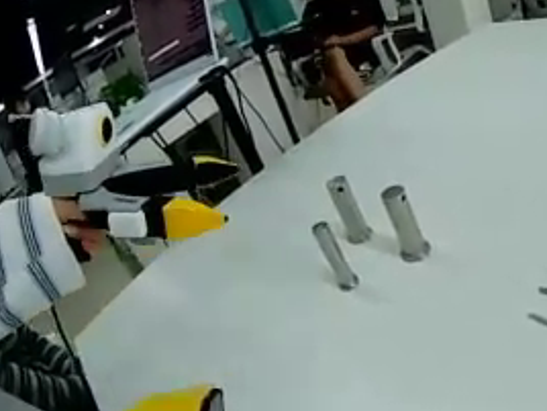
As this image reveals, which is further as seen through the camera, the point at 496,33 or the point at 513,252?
the point at 496,33

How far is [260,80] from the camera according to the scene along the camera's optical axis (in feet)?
7.250

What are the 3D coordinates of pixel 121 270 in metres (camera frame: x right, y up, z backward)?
(-1.045, -0.409, -2.746)

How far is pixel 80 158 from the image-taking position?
342mm

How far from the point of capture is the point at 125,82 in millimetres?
3211

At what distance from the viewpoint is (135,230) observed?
0.307m

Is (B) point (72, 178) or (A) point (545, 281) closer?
(A) point (545, 281)

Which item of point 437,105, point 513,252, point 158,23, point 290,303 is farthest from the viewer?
point 158,23

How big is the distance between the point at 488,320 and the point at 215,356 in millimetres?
239

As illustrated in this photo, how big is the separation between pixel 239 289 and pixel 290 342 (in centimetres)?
11.8

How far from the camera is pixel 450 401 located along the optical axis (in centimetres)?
22.4

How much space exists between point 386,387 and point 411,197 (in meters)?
0.230

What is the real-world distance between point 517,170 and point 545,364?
24.0cm

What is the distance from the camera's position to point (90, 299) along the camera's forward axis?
2.604 meters

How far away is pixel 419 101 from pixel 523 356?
1.771 ft

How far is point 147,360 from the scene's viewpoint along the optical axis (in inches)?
16.62

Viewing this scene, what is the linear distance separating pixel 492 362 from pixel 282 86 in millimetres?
2247

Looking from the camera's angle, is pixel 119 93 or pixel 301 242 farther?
pixel 119 93

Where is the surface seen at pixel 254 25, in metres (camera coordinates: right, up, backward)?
(-0.139, 0.810, -1.896)

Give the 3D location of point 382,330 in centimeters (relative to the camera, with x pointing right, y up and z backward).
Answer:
(7.7, -9.2, -30.3)

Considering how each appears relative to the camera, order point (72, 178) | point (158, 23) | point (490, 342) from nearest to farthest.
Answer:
point (490, 342) < point (72, 178) < point (158, 23)

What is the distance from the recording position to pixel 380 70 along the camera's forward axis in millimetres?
2335

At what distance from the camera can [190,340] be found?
41.5cm
